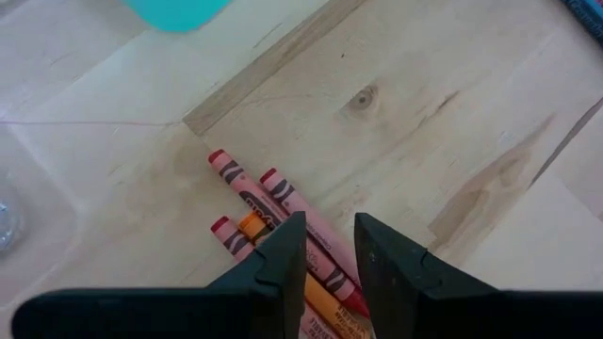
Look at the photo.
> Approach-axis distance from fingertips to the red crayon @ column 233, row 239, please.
0.8 centimetres
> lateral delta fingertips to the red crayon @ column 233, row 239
3.8 centimetres left
